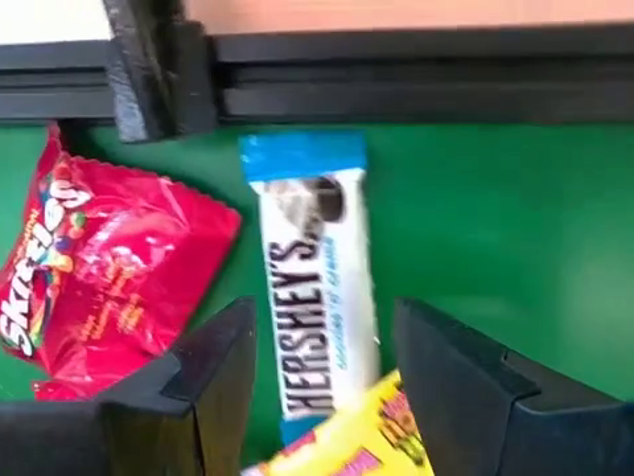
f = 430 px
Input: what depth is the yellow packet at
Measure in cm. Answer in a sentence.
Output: The picture puts the yellow packet at a depth of 12.2 cm.
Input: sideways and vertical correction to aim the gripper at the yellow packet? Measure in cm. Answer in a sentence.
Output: For the TCP to aim directly at the yellow packet, the required in-plane correction is 1.1 cm to the right and 4.0 cm down.
